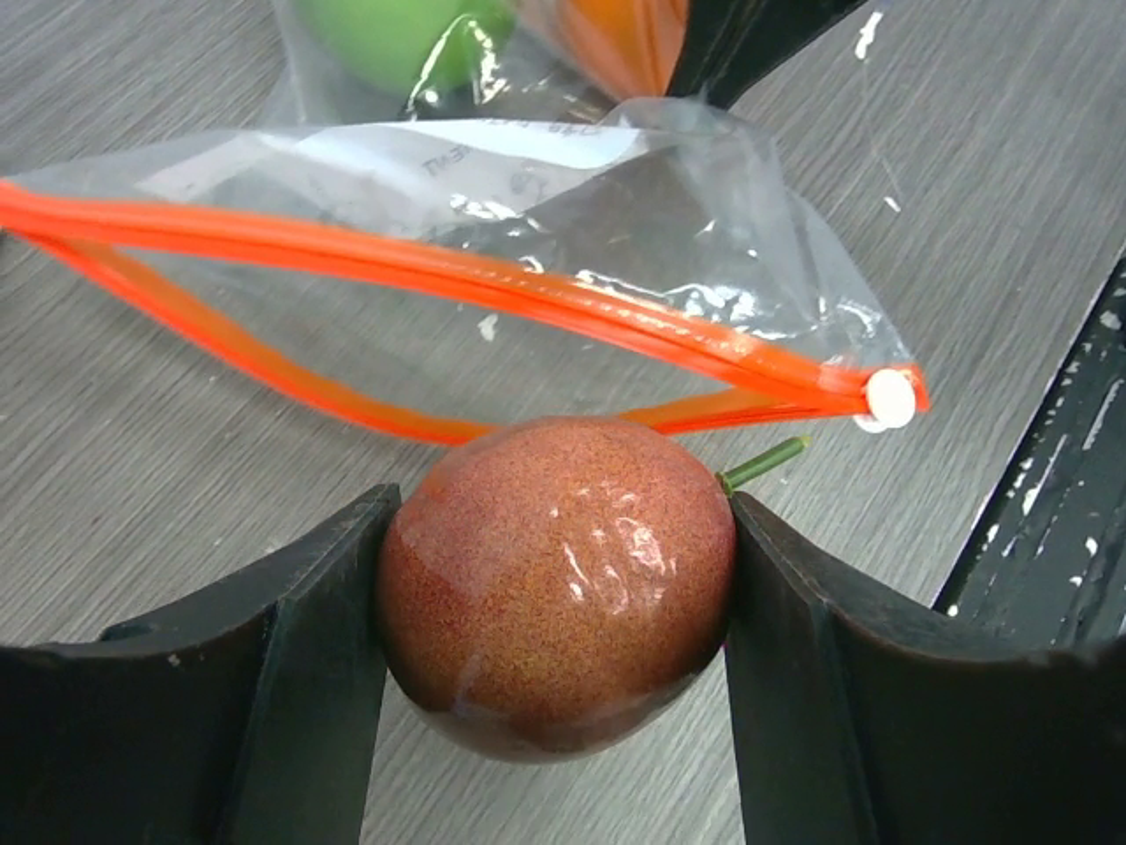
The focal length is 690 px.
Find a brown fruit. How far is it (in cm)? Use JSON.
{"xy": [553, 581], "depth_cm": 10.2}
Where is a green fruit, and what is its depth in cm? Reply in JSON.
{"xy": [377, 51], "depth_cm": 23.9}
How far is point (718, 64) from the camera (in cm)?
18.1
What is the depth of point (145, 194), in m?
0.16
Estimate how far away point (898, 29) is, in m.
0.33
